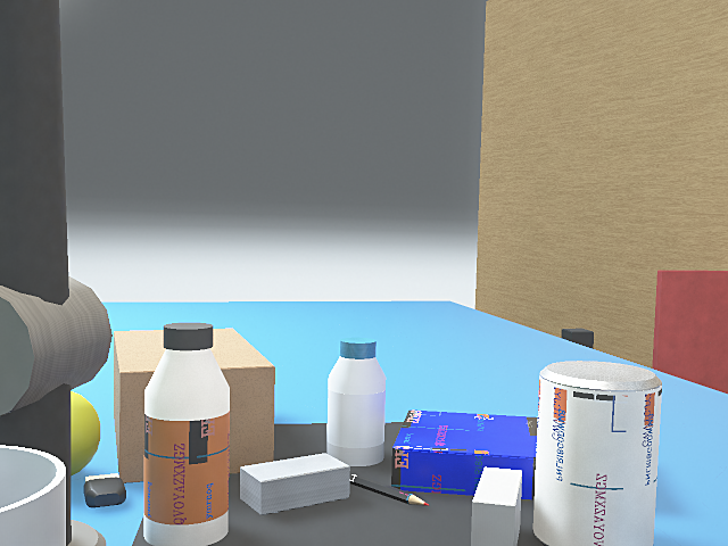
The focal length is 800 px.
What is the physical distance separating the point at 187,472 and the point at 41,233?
0.582 feet

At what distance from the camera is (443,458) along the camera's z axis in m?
0.587

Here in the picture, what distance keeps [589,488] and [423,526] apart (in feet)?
0.386

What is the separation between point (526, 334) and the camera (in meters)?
1.379

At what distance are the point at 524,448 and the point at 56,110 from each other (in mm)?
399

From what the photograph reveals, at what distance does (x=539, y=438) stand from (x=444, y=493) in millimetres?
120

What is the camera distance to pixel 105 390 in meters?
0.898

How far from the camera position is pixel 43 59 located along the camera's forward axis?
37.9cm

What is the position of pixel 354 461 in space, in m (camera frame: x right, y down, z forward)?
(-0.008, 0.152, 0.647)

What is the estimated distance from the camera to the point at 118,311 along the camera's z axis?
1566 mm

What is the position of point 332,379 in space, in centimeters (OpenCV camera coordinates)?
(-2.5, 8.6, 65.3)

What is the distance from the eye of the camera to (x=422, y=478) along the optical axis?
1.937 ft

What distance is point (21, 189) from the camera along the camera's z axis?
1.226 feet

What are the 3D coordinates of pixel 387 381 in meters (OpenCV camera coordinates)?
(0.029, 0.132, 0.975)

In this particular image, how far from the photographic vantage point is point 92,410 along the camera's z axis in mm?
609

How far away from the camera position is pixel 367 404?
0.646 meters

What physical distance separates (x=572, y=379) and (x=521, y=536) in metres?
0.115

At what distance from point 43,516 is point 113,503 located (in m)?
0.292
